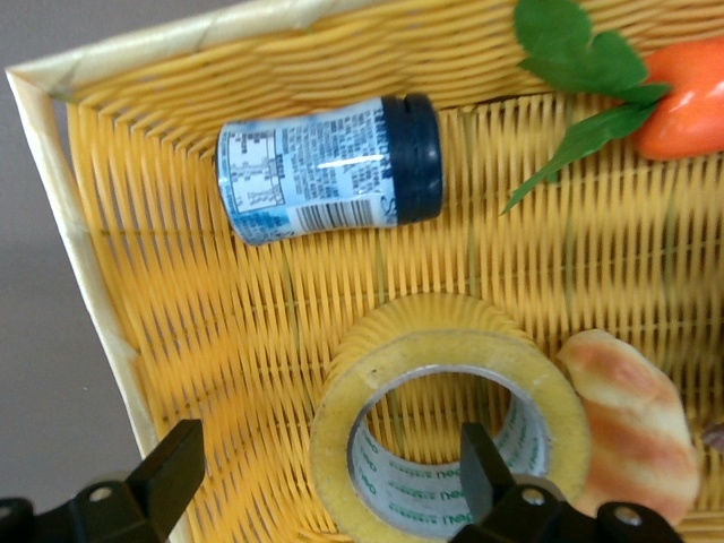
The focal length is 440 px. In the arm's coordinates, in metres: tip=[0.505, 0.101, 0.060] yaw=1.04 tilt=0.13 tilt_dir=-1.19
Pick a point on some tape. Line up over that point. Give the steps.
Tape: at (380, 497)
Going straight down, the gripper lands at: (338, 419)
Gap right in the picture ≈ 0.016 m
Gap up in the picture ≈ -0.045 m
Picture right, in the arm's axes = (cos(yaw), sin(yaw)) = (cos(1.04), sin(1.04)) = (0.506, 0.862)
Picture up, in the arm's axes = (-sin(yaw), cos(yaw)) = (-0.862, 0.506)
Move = gap right * picture right + gap up * picture up = 0.016 * (0.506, 0.862) + (-0.045) * (-0.862, 0.506) = (0.047, -0.009) m
New position = tip + move = (0.505, 0.101) + (0.047, -0.009) = (0.552, 0.092) m
Distance to move = sqrt(0.047^2 + (-0.009)^2) = 0.048 m
Lined up before the move (within 0.02 m)? 0.048 >= 0.02, so no
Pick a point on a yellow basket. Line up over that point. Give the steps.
Yellow basket: at (220, 330)
Going straight down, the gripper lands at: (338, 419)
Gap right in the picture ≈ -0.062 m
Gap up in the picture ≈ 0.022 m
Picture right, in the arm's axes = (cos(yaw), sin(yaw)) = (cos(1.04), sin(1.04)) = (0.506, 0.862)
Picture up, in the arm's axes = (-sin(yaw), cos(yaw)) = (-0.862, 0.506)
Move = gap right * picture right + gap up * picture up = -0.062 * (0.506, 0.862) + 0.022 * (-0.862, 0.506) = (-0.050, -0.042) m
New position = tip + move = (0.505, 0.101) + (-0.050, -0.042) = (0.455, 0.059) m
Distance to move = sqrt((-0.050)^2 + (-0.042)^2) = 0.065 m
Lined up before the move (within 0.02 m)? 0.065 >= 0.02, so no
